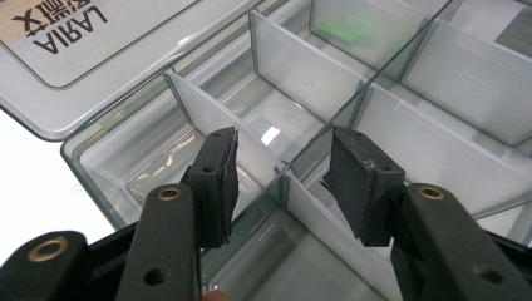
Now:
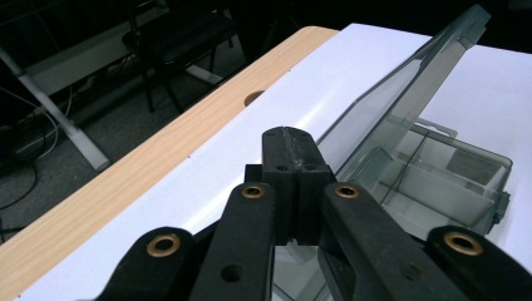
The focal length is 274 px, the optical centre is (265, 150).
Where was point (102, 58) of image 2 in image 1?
out of view
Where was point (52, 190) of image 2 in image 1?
out of view
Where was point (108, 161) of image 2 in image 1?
hidden
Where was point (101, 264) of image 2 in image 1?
out of view
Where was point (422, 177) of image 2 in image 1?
[454, 49]
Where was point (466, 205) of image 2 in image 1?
[526, 104]
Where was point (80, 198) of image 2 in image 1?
out of view
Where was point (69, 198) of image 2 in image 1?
out of view
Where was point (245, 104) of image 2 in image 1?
out of view
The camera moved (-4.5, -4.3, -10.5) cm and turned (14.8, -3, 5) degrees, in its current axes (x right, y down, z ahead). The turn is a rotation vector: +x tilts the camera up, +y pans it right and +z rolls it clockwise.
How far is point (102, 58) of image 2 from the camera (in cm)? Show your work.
Same point in image 1: out of view, so can't triangulate
Depth ≈ 135.9 cm
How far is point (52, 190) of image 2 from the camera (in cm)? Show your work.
Same point in image 1: out of view, so can't triangulate
Depth ≈ 121.1 cm
